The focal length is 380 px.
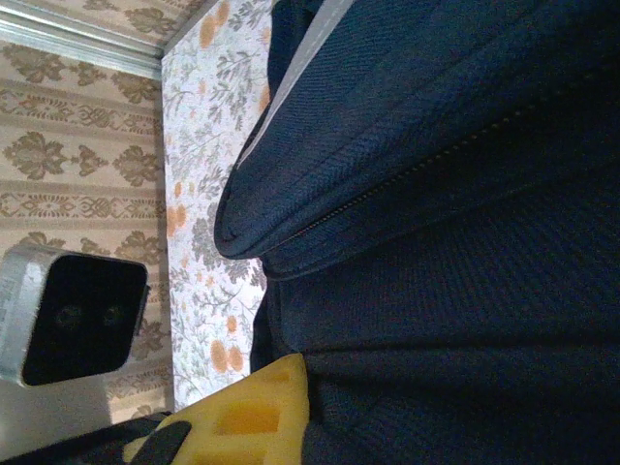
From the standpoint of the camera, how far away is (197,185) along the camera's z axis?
1.636 ft

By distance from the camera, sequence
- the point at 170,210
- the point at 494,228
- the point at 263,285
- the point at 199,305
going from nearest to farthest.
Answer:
the point at 494,228 → the point at 263,285 → the point at 199,305 → the point at 170,210

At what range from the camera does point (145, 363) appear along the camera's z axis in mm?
615

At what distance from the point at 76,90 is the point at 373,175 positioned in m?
0.65

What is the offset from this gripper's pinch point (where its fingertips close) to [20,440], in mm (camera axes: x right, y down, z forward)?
(-93, 30, 25)

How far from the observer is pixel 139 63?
0.62 meters

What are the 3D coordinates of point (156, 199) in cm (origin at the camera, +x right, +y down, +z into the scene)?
(-26.7, -5.6, 64.3)

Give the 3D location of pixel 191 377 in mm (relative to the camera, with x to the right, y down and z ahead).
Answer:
(-168, 201, 521)

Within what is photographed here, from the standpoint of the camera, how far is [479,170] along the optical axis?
0.07 meters

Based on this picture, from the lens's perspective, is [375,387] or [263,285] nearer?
[375,387]

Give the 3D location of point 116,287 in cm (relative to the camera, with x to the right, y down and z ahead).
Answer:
(-7.1, 2.0, 13.7)

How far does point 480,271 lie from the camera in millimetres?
64

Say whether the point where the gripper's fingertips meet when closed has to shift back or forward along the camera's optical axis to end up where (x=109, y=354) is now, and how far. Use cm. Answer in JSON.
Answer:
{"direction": "forward", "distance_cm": 4.3}

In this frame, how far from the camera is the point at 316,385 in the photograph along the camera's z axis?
0.08 meters

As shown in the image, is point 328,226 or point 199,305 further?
point 199,305

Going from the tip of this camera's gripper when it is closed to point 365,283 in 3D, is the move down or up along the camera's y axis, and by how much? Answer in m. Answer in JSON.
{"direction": "up", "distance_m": 0.024}

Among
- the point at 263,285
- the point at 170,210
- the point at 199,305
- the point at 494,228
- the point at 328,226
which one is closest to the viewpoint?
the point at 494,228

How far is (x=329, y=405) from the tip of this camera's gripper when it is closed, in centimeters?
2.6

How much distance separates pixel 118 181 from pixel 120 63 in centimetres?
19.1

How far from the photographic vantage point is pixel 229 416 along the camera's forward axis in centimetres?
6.6

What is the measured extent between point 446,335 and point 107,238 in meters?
0.63

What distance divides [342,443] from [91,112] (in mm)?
667

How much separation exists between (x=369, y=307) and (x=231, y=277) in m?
0.38

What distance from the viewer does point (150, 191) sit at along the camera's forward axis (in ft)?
2.09

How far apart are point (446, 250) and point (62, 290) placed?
114mm

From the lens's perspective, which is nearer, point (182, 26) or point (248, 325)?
point (248, 325)

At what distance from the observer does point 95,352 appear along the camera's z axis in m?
0.13
